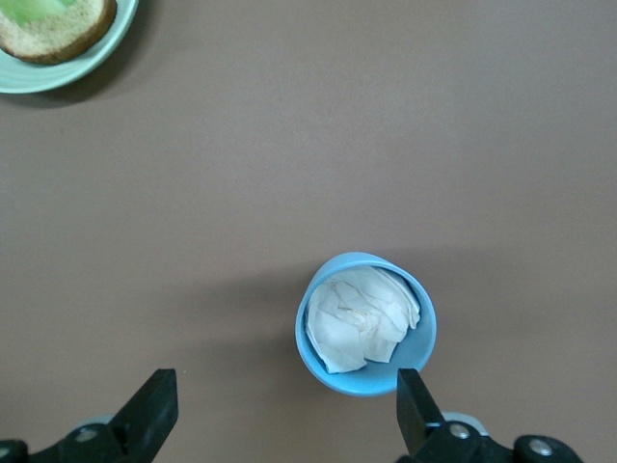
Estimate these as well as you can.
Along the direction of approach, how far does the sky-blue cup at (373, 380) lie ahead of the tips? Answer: 59 mm
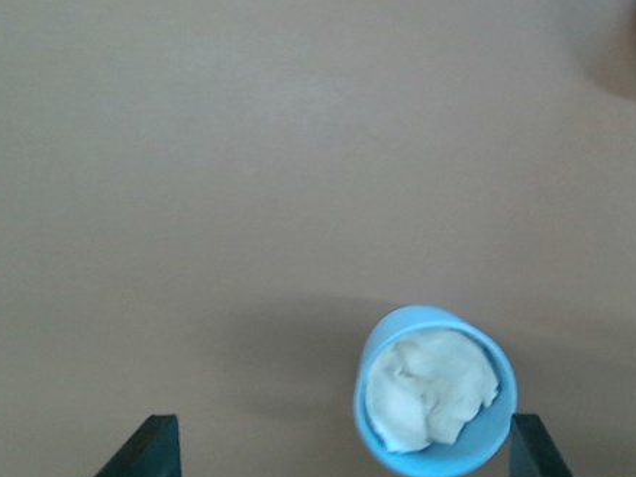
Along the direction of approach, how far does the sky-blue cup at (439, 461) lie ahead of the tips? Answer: 116 mm
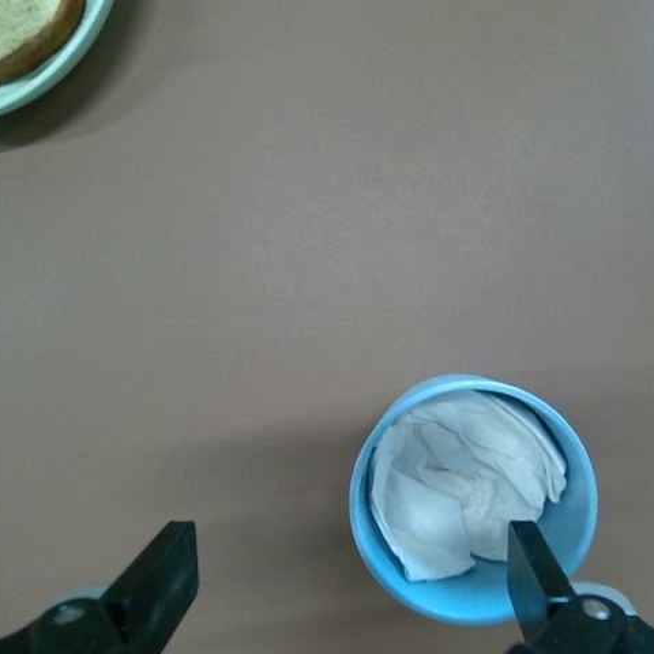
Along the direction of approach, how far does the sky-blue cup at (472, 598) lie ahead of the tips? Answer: 13 mm
